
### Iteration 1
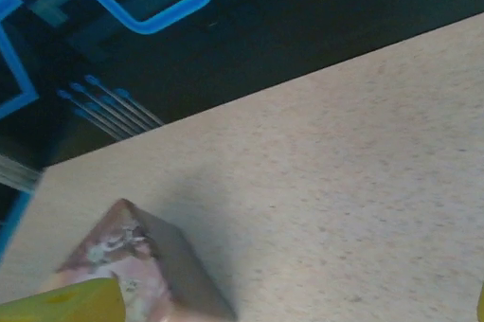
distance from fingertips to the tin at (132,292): 0.283 meters

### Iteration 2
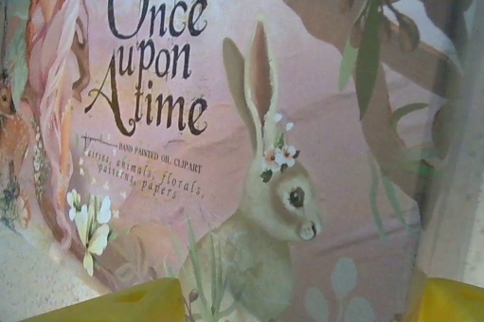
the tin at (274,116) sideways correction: Left: 0.006 meters

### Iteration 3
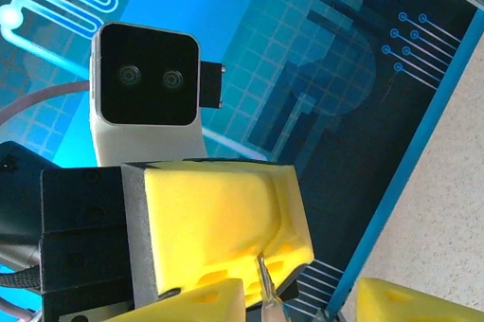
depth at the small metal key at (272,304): 0.097 meters
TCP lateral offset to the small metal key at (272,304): Left: 0.007 meters

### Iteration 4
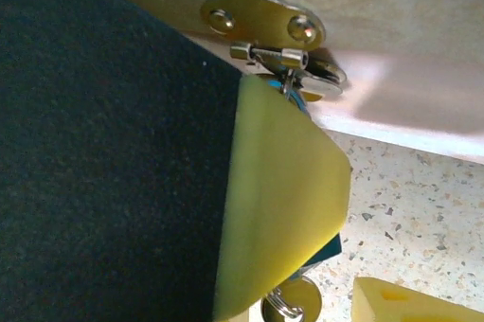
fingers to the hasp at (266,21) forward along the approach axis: 0.008 meters

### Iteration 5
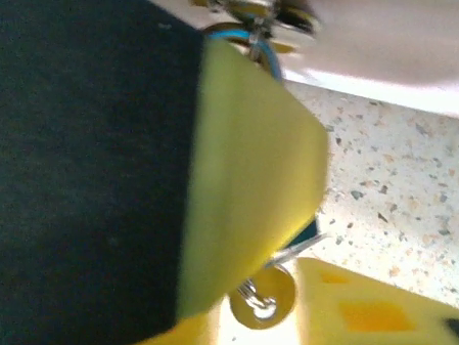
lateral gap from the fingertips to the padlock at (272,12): Right: 0.003 meters

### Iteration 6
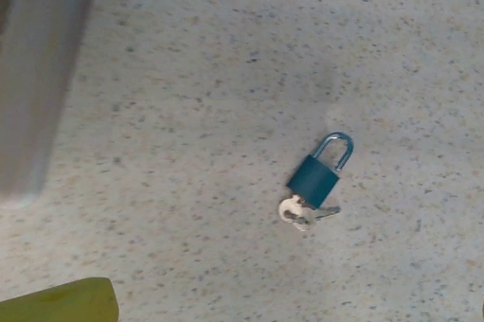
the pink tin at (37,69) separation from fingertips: 0.166 meters
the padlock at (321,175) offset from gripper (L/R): Right: 0.015 meters
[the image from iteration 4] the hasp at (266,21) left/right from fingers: Left: 0.007 meters
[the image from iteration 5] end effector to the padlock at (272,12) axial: 0.010 meters
